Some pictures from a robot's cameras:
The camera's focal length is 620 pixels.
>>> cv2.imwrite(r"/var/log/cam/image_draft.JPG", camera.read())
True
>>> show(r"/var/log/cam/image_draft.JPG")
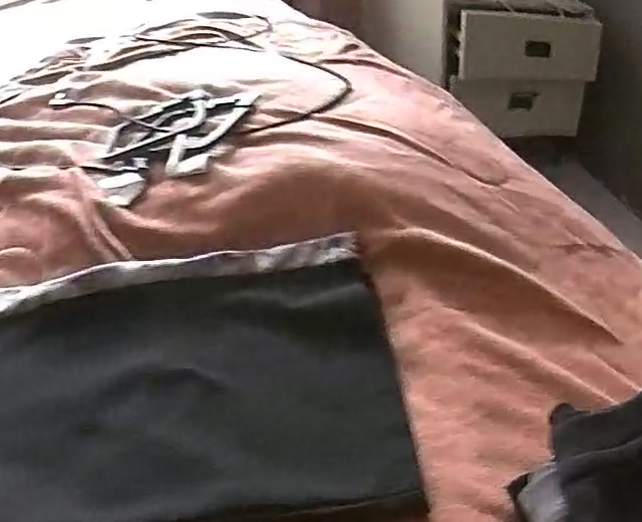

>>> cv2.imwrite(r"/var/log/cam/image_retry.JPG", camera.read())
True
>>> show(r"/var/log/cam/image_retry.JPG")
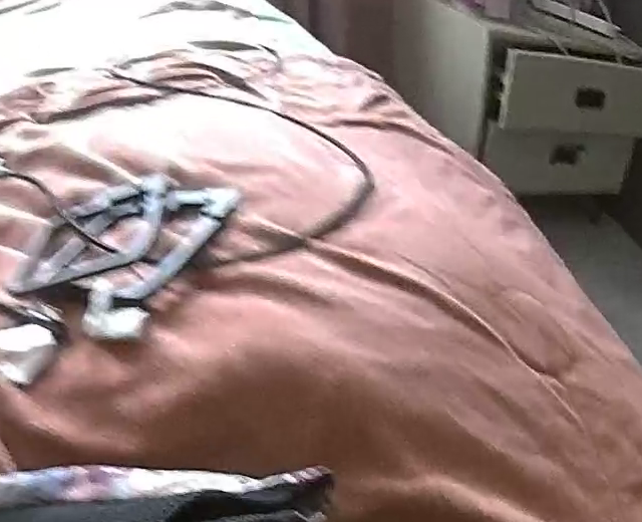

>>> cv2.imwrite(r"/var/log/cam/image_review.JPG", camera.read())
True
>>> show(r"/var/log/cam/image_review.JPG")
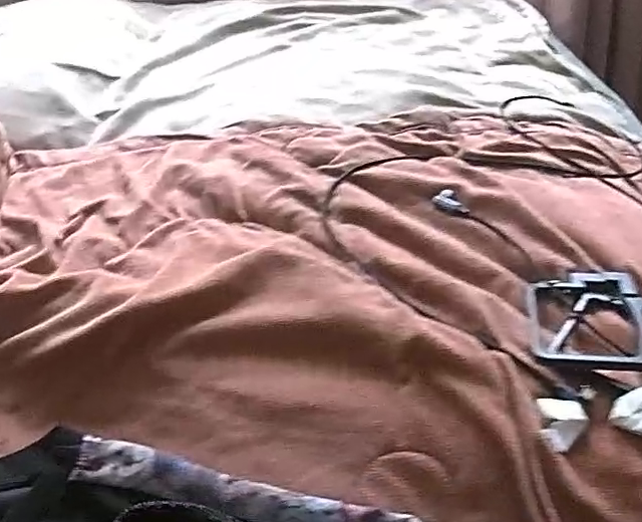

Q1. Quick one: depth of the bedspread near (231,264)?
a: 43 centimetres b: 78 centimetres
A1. a

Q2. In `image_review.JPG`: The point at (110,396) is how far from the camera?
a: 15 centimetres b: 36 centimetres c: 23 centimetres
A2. b

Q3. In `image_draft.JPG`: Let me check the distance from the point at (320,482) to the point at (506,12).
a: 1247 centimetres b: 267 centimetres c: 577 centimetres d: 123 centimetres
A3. d

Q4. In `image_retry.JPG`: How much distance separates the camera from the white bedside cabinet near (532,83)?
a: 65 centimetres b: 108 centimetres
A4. b

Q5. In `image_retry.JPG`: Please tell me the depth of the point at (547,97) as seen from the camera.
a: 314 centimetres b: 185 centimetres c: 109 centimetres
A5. c

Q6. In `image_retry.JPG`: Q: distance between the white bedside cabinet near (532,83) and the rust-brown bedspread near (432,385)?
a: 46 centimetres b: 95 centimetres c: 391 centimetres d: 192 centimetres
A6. b

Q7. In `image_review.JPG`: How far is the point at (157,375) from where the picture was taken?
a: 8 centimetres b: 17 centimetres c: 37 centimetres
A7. c

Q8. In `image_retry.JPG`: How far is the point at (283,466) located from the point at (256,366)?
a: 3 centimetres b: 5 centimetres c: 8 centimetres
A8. b

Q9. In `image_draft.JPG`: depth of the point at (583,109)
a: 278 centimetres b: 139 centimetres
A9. b

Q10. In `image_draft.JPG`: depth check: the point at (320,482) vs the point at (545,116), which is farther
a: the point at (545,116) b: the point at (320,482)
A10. a

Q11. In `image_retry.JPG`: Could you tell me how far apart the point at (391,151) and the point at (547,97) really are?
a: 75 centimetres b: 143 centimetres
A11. a

